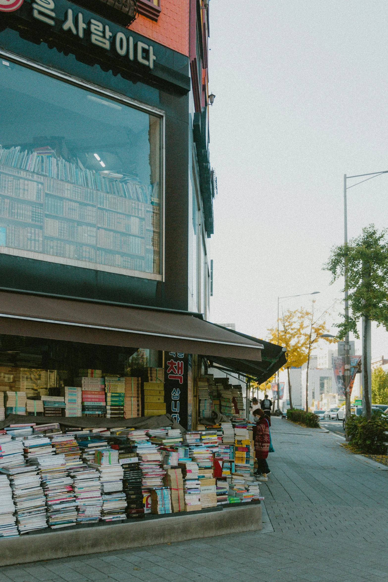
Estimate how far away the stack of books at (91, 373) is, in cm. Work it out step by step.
Edge pixels: (78, 372), (101, 373)
True size ≈ 34.2 cm
Apparent size = √((101 - 78)² + (373 - 372)²) = 23 px
Focal length ≈ 540 px
Distance from the camera = focal length × true size / apparent size = 540 × 34.2 / 23 = 803.0 cm
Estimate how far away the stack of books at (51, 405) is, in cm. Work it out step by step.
Edge pixels: (43, 406), (65, 406)
True size ≈ 30.1 cm
Apparent size = 65 - 43 = 22 px
Distance from the camera = focal length × true size / apparent size = 540 × 30.1 / 22 = 738.8 cm
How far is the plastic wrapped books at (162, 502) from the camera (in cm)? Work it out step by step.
Edge pixels: (161, 487), (161, 514)
True size ≈ 34.9 cm
Apparent size = 514 - 487 = 27 px
Distance from the camera = focal length × true size / apparent size = 540 × 34.9 / 27 = 698.0 cm
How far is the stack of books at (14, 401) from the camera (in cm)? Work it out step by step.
Edge pixels: (15, 391), (15, 414)
True size ≈ 29.4 cm
Apparent size = 414 - 391 = 23 px
Distance from the camera = focal length × true size / apparent size = 540 × 29.4 / 23 = 690.3 cm
